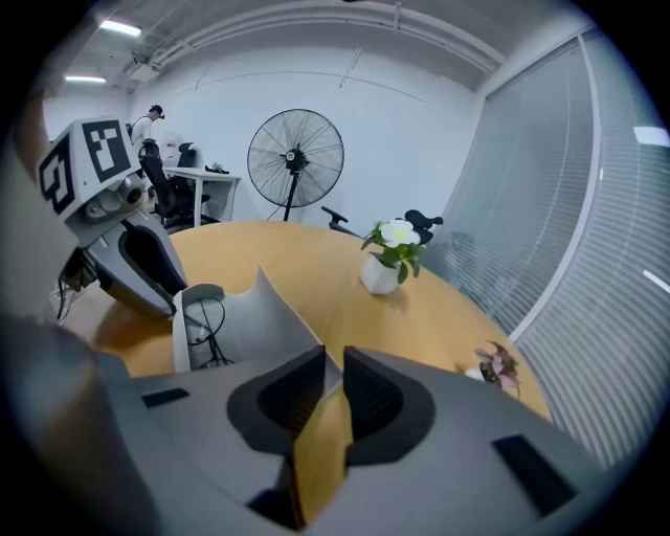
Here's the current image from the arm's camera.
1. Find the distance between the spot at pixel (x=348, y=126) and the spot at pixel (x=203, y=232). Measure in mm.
About 1652 mm.
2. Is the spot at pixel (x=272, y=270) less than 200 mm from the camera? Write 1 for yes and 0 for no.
0
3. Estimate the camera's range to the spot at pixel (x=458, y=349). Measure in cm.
About 24.4 cm.
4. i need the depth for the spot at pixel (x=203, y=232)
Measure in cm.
About 28.7 cm.
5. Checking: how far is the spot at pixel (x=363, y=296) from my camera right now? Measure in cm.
About 29.6 cm.
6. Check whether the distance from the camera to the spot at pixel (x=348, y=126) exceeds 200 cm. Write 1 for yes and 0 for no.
0
